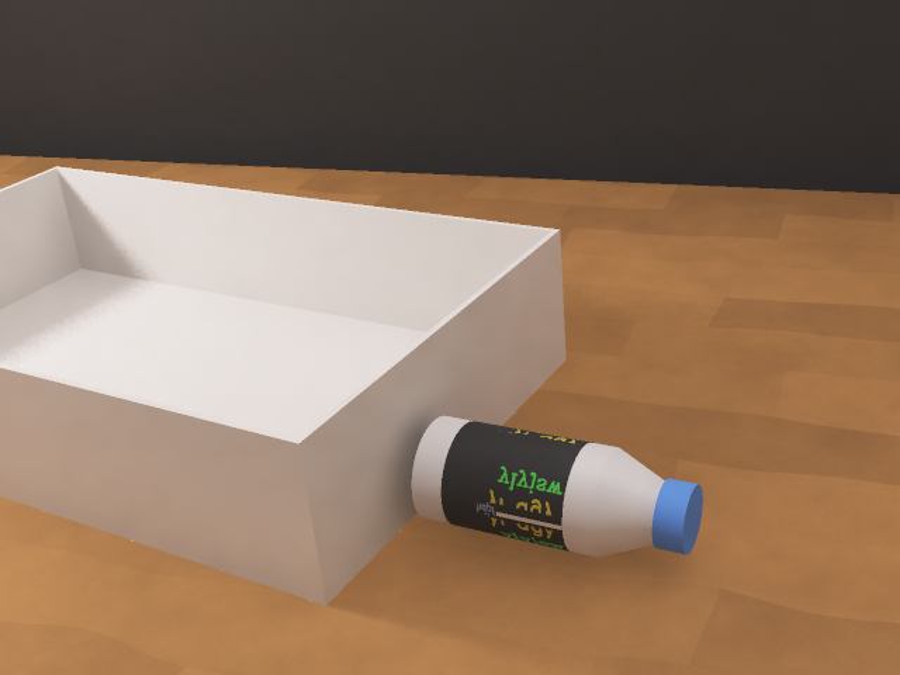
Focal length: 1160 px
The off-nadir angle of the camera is 64°.
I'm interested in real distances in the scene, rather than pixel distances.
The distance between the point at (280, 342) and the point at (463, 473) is 9.8in.
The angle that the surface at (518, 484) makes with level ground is 54°.
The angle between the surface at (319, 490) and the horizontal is 90°.
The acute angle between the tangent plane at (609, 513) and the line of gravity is 21°.
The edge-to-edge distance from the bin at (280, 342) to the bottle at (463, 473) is 0.3in.
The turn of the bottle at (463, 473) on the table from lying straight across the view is 27°.
